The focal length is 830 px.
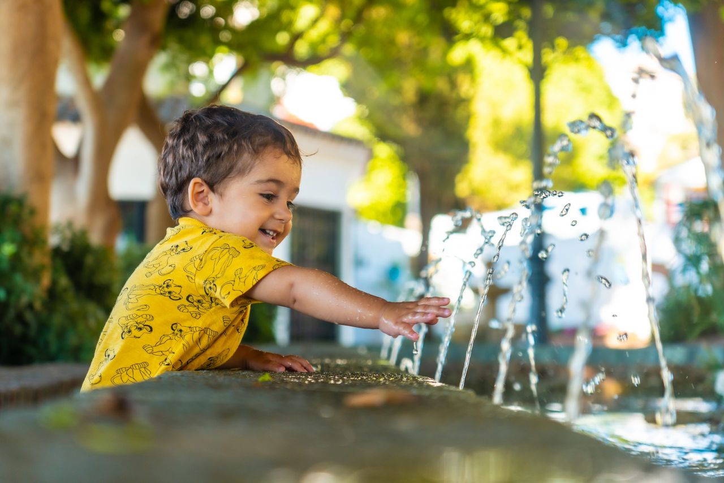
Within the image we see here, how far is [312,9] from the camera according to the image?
1482 cm

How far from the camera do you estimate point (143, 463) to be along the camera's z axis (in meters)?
0.65

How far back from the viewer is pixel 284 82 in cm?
1811

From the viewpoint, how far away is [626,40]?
796cm

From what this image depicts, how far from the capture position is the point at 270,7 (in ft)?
32.3

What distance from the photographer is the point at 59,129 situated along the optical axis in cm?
1454

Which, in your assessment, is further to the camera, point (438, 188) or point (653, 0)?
point (438, 188)

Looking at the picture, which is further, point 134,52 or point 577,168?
point 577,168

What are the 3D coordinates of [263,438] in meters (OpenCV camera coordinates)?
(-0.09, 0.18, 0.76)

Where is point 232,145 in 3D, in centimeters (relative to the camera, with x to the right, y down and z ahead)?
(-33, -25, 214)

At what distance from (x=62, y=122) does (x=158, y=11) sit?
770 cm

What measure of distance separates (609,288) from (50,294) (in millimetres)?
4200

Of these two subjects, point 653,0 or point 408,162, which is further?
point 408,162

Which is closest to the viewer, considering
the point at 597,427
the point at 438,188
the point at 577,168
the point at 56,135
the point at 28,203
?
the point at 597,427

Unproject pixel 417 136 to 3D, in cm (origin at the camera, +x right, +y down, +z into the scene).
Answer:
(119, -225, 1767)

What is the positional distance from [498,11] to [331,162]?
733 cm

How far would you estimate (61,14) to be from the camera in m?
6.08

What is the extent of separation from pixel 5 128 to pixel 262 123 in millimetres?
4013

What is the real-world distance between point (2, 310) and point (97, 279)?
139cm

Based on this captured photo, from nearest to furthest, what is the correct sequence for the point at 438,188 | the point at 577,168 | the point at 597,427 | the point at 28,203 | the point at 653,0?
the point at 597,427
the point at 28,203
the point at 653,0
the point at 438,188
the point at 577,168

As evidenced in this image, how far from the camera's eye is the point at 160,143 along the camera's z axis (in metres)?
8.80

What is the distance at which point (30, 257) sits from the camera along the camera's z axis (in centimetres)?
527

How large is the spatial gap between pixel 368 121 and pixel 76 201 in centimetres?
1180
